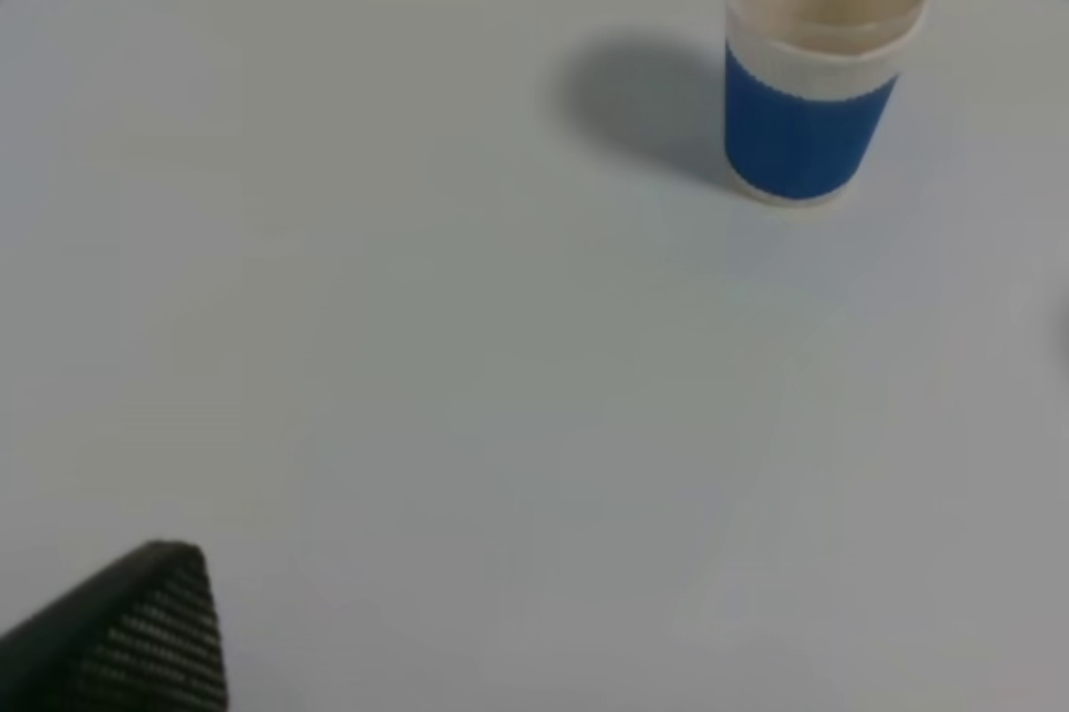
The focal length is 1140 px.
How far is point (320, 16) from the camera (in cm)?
49.2
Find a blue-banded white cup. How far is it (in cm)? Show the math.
Position in the image: (807, 82)
Edges: (728, 51), (905, 51)
Apparent size = 905 − 728 = 177 px
Physical size ≈ 5.7 cm
Distance from the camera = focal length × physical size / apparent size = 1140 × 5.7 / 177 = 36.7 cm
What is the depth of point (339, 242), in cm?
41.3
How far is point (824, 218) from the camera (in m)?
0.427
